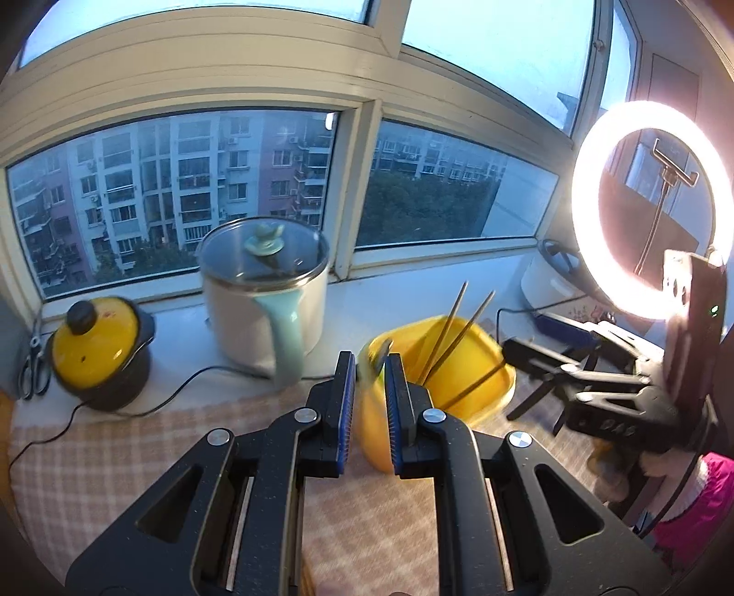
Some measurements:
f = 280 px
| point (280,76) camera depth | 0.273 meters |
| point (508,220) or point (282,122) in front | point (282,122) |
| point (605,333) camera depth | 0.165 meters |
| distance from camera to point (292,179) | 0.445 meters |
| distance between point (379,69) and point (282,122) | 0.169 meters |
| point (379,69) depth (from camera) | 0.320 meters |
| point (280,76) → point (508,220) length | 0.802 meters |
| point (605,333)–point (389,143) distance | 0.462 meters |
